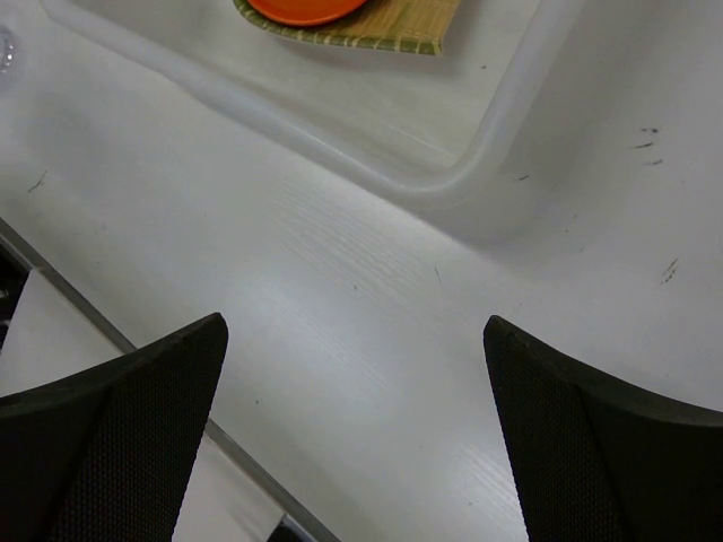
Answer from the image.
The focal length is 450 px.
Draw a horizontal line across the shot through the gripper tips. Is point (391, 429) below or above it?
Below.
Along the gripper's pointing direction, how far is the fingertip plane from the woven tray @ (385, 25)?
26.9 cm.
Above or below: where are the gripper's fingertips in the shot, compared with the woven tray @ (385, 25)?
Below.
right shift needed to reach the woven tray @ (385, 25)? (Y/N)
Y.
